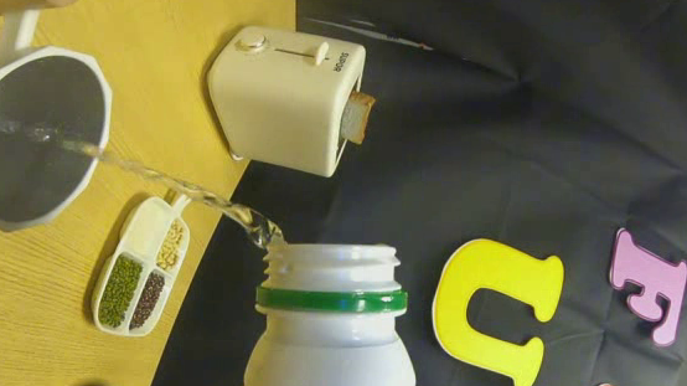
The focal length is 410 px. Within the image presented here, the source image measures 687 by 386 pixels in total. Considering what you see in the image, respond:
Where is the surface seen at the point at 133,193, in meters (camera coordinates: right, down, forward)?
(-0.219, -0.013, 0.394)

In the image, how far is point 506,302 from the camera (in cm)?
69.7

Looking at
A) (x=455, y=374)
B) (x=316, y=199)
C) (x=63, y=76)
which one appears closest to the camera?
(x=63, y=76)

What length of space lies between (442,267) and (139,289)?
1.690ft

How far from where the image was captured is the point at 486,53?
88.0cm

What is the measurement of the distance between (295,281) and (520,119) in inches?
36.48

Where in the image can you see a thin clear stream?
(174,185)

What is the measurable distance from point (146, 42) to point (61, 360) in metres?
0.35

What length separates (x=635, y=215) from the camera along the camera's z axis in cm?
81.9

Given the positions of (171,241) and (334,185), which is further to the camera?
(334,185)

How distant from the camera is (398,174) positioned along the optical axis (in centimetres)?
78.9

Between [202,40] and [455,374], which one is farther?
[455,374]

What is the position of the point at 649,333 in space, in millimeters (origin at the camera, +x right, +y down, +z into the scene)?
(713, 299, 691)

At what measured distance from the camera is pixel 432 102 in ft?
2.88

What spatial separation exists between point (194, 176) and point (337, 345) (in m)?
0.49

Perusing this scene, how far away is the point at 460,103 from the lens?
2.904ft

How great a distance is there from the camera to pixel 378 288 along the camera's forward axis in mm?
94

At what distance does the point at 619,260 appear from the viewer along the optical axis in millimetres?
760
